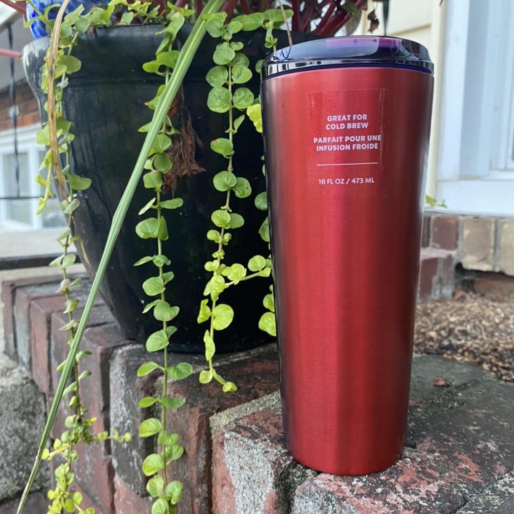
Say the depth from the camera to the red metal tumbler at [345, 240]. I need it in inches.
15.6
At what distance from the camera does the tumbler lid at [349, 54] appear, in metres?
0.379
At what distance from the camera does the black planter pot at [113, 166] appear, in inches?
20.3
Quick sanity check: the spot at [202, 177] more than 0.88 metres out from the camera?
No
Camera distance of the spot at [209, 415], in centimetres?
48.1
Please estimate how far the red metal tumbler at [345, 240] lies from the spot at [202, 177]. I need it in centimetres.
14.7
